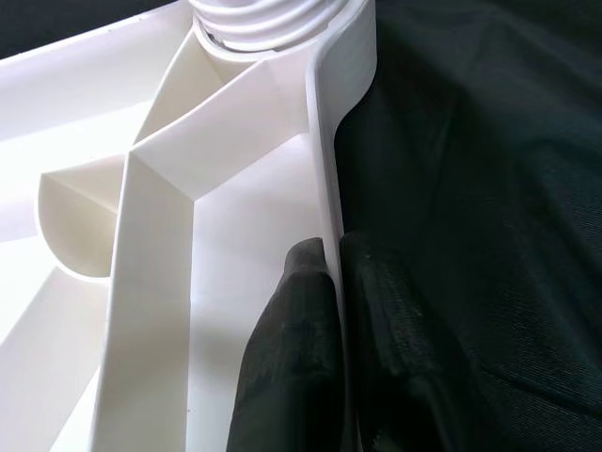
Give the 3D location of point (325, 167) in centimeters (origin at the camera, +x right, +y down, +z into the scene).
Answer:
(0.5, -1.5, 9.7)

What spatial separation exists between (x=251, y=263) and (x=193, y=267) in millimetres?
26

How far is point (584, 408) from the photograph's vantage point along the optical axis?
81 millimetres

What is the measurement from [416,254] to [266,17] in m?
0.076

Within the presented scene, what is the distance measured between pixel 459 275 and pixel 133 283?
9.2 cm

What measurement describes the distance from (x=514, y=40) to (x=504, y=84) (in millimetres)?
16

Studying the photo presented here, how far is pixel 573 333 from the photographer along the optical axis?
0.284 feet

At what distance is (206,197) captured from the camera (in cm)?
15.1

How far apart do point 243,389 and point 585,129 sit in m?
0.106

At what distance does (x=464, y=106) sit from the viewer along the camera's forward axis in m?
0.115

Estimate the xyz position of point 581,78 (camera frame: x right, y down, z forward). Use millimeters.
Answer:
(77, -41, 105)

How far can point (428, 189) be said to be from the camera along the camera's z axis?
0.110 metres

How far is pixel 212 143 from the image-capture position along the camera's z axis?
13.4 cm

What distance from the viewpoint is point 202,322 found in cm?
12.5

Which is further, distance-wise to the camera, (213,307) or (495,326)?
(213,307)

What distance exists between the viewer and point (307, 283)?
0.065 metres

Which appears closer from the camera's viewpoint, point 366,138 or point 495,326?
point 495,326

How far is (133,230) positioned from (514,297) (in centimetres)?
11.0

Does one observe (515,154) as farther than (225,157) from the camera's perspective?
No

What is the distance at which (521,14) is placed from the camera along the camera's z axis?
118 mm

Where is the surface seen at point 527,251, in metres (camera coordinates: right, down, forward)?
(0.056, 0.007, 0.096)
